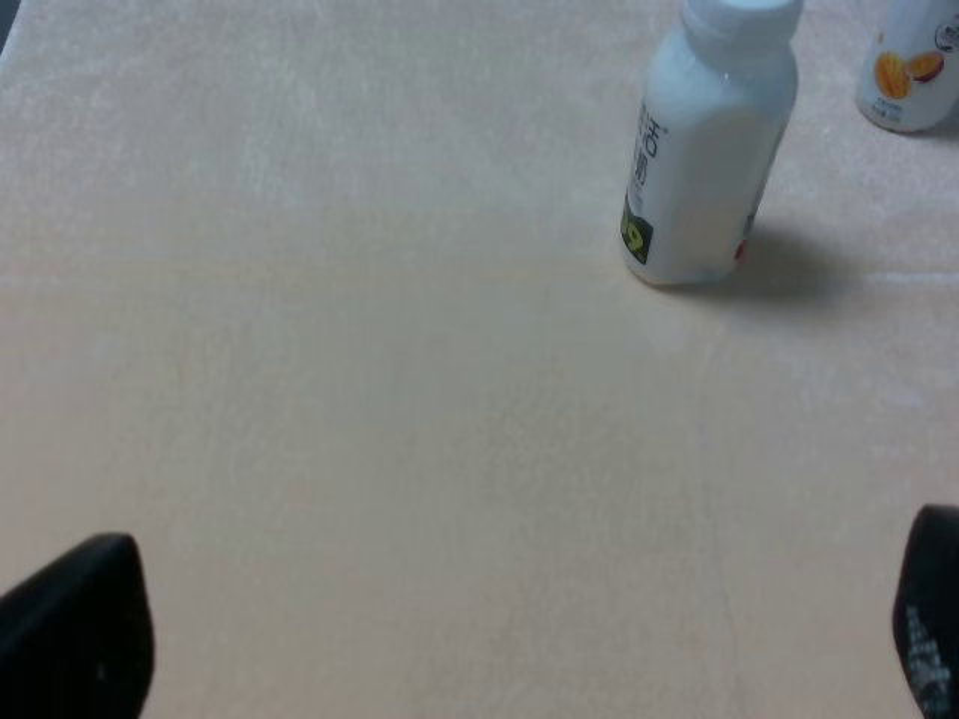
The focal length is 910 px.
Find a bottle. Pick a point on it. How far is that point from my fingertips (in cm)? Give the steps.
Where the fingertips would meet: pixel (512, 586), depth ≈ 12.4 cm
Bottle: pixel (705, 150), depth ≈ 34.7 cm
Forward = object depth - fingertip depth = 34.7 - 12.4 = 22.3 cm
Right of the fingertips ≈ 7.9 cm
Down from the fingertips ≈ -11.2 cm
Total distance = √(forward² + right² + down²) = √(22.3² + 7.9² + (-11.2)²) = 26.2 cm
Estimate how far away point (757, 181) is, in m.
0.367
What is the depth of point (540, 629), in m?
0.326
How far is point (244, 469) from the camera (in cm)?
36.3
